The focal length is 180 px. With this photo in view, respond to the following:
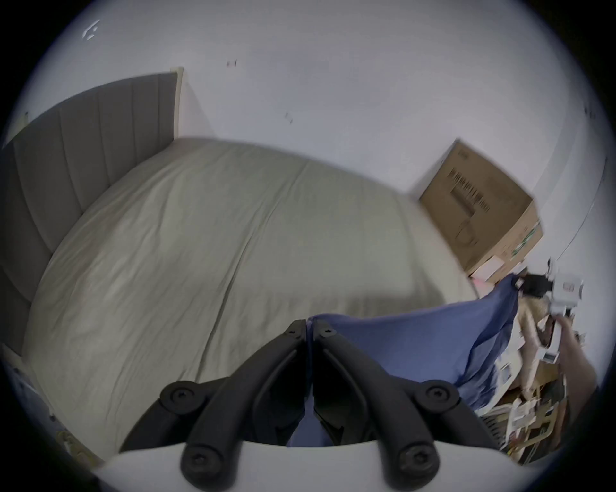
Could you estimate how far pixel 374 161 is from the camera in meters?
0.90

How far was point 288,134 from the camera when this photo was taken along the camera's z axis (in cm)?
79.2

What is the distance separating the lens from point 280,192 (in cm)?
56.0

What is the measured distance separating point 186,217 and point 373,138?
0.92 m

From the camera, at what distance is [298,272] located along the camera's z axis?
37.7 cm

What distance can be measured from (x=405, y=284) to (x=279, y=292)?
0.35 metres

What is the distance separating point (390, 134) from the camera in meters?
0.78

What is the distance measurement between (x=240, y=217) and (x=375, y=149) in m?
0.81

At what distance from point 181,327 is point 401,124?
3.791 feet

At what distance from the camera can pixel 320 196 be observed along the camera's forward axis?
61.9 centimetres

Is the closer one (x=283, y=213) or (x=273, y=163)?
(x=283, y=213)

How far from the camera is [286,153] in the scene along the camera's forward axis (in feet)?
2.72

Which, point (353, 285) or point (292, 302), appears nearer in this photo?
point (292, 302)

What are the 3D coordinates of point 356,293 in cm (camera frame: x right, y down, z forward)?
(10.8, 10.4, 38.7)

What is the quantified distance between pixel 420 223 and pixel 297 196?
0.64m

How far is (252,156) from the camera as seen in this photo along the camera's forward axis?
0.70 metres

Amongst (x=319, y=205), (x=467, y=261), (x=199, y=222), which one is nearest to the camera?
(x=199, y=222)

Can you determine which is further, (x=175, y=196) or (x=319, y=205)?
(x=319, y=205)

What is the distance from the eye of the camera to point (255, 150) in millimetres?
757

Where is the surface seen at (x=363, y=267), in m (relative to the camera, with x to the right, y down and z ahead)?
(0.141, 0.054, 0.447)

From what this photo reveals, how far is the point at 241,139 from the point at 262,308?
864 mm

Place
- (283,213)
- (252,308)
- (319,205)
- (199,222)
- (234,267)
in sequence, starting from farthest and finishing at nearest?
(319,205) → (283,213) → (199,222) → (234,267) → (252,308)

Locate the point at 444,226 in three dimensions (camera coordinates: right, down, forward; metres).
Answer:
(0.762, -0.115, 0.831)
